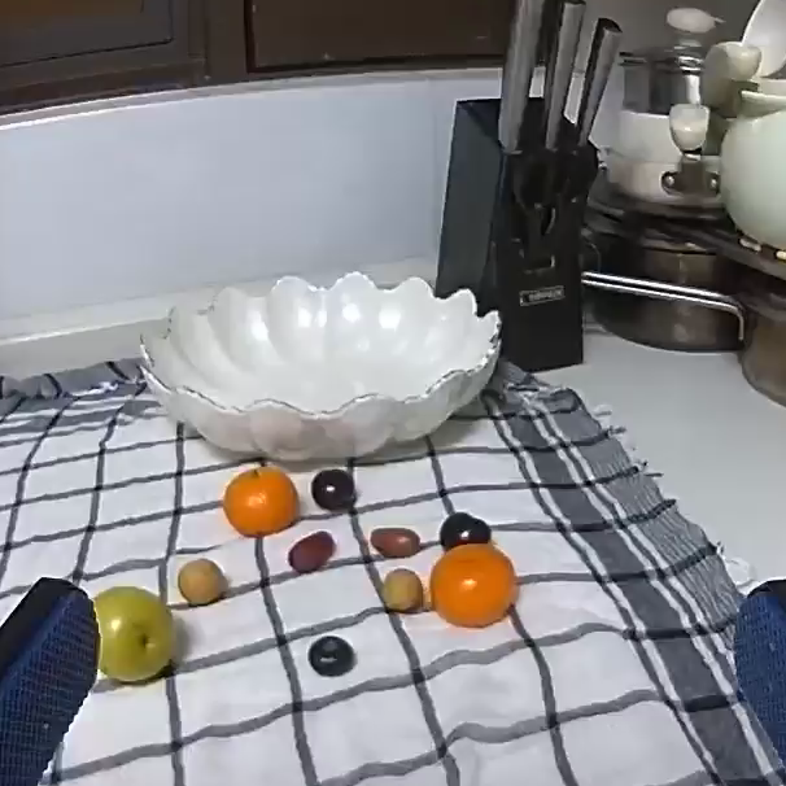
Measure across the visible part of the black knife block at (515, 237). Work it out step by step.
Physical size: about 20.5 cm
Edge pixels: (506, 359), (524, 121)
Size in the image = sqrt((524 - 506)^2 + (359 - 121)^2) = 239 px
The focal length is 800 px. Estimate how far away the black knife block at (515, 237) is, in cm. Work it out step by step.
Depth = focal length * physical size / size in the image = 800 * 20.5 / 239 = 68.6 cm
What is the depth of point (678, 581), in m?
0.422
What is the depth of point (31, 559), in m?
0.454
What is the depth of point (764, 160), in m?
0.548
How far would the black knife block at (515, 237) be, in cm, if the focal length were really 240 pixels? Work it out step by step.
Depth = focal length * physical size / size in the image = 240 * 20.5 / 239 = 20.6 cm
